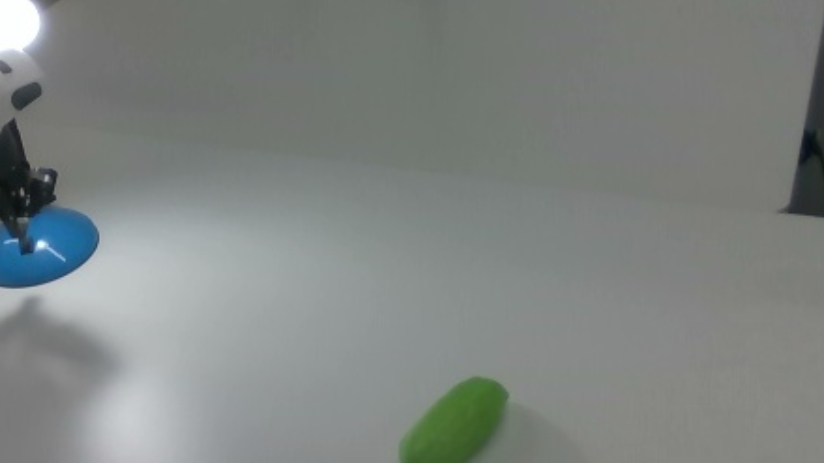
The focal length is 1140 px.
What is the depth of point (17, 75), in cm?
104.8
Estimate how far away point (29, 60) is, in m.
1.066
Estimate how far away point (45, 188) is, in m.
1.126
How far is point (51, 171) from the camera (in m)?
1.137
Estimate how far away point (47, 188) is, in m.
1.126
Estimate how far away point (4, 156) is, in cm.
108.1
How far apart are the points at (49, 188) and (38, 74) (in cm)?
12.7
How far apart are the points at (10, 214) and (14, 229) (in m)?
0.033
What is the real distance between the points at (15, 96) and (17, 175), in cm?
9.7
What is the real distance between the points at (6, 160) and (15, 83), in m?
0.084
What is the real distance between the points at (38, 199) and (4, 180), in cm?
4.0
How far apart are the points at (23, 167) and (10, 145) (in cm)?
3.9
